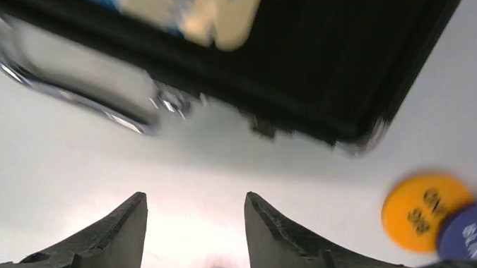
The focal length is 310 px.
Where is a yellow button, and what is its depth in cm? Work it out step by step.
Pixel: (432, 195)
Edge pixels: (397, 242), (447, 175)
Size in pixels = √((447 − 397)² + (242 − 175)²) = 84 px
Real size ≈ 4.6 cm
Distance from the camera = focal length × real size / size in pixels = 310 × 4.6 / 84 = 17.0 cm
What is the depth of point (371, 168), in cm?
17.1
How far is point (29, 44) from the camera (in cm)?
17.5
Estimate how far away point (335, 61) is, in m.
0.150
